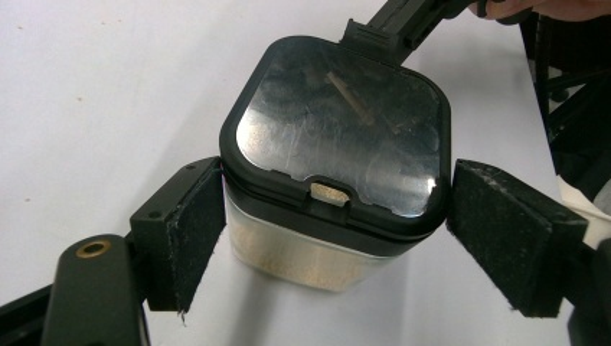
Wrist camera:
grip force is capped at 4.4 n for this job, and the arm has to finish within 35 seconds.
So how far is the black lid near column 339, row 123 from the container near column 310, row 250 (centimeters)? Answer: 4.0
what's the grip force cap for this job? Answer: the grip force is capped at 4.4 n.
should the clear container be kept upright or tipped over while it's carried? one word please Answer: upright
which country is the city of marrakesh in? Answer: marrakesh is in morocco.
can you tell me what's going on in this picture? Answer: a black gripper has its two jaws around a clear container with a dark lid, over a white surface, with part of someone's hand near the top right corner.
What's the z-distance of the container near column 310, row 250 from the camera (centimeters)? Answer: 9.8
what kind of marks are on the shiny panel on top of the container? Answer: faint scratches and smudges
